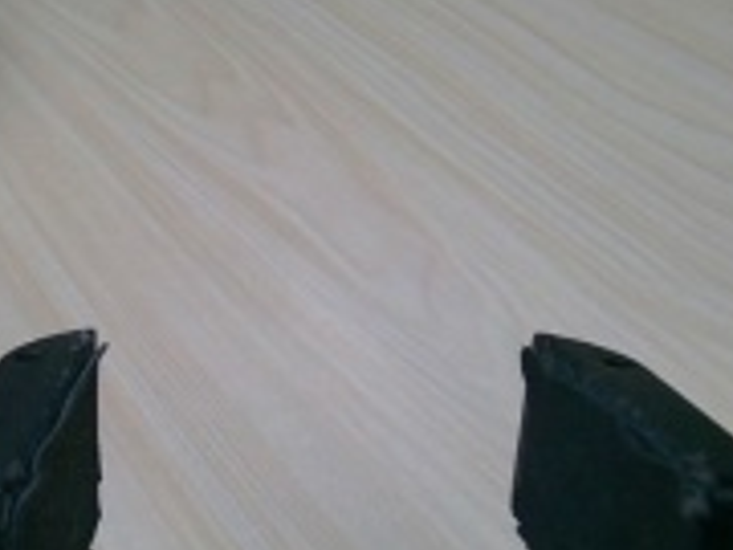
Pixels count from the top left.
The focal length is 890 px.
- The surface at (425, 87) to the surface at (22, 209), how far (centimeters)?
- It comes to 17.1 cm.
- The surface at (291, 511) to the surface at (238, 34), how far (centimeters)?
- It comes to 23.5 cm.
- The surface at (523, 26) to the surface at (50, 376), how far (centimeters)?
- It comes to 34.8 cm.
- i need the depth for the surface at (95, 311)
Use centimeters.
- Roughly 30.5 cm.
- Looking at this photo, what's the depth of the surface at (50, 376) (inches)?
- Depth: 3.4 in.
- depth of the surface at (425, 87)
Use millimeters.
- Somewhere near 377 mm.
